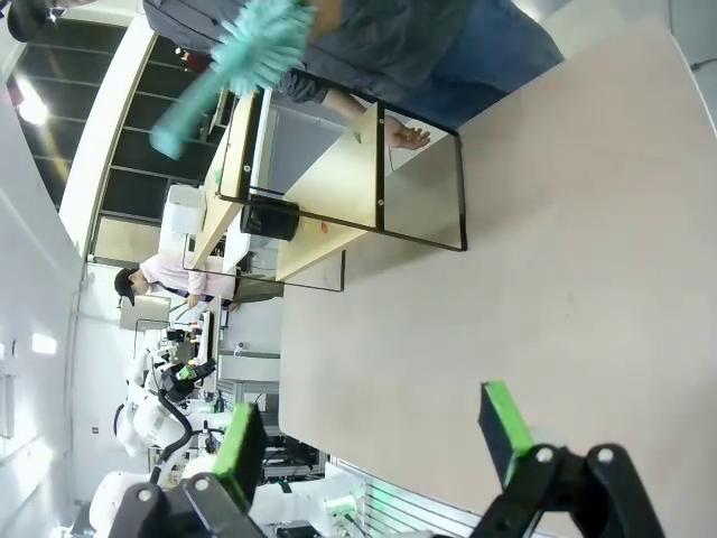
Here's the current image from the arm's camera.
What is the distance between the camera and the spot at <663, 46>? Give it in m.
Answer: 0.307
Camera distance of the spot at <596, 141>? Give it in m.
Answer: 0.420
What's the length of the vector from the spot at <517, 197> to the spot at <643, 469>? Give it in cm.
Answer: 40.3
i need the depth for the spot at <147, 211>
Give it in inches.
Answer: 182.2
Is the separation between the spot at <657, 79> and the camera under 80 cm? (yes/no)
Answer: Yes
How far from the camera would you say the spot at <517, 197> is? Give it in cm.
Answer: 55.5
